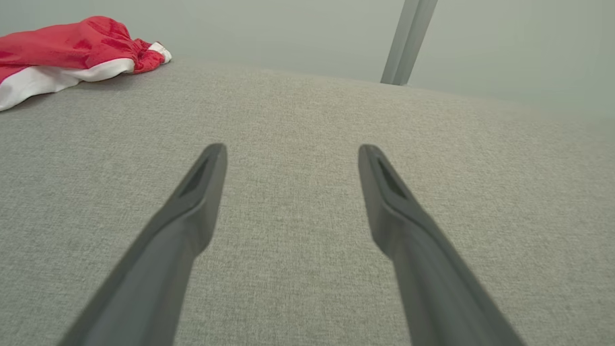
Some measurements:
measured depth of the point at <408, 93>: 446 mm
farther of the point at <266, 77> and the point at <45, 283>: the point at <266, 77>
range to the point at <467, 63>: 753 mm
